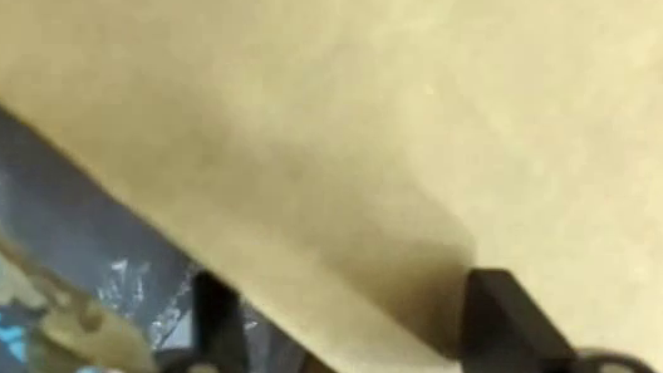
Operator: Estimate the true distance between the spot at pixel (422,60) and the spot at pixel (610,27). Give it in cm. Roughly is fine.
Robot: 5 cm.
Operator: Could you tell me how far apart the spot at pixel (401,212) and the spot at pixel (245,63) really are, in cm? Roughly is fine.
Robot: 4 cm.
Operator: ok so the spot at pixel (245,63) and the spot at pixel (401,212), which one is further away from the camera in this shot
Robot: The spot at pixel (401,212).
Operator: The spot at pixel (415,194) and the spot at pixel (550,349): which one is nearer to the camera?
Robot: The spot at pixel (550,349).
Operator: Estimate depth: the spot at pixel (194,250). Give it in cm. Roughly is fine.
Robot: 15 cm.
